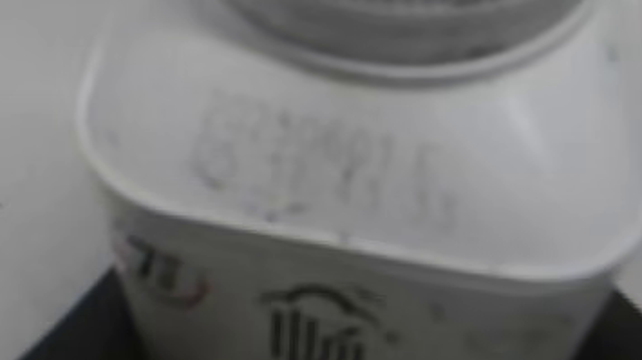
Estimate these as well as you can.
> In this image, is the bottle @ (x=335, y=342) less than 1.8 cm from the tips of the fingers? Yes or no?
No
